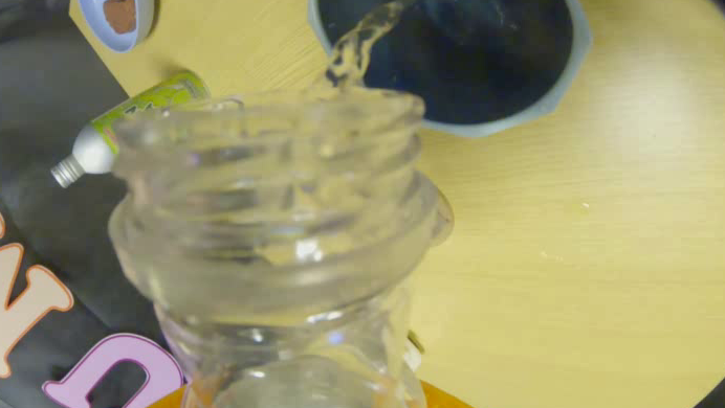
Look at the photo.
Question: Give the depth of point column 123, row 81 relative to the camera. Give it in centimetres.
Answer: 45.3 centimetres

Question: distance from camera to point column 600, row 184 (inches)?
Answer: 6.9 inches

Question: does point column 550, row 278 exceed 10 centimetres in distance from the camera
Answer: yes

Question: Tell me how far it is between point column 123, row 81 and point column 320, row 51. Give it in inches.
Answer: 17.6 inches

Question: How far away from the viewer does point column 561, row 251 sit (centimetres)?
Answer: 22.9 centimetres

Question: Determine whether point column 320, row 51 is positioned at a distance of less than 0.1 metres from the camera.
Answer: no

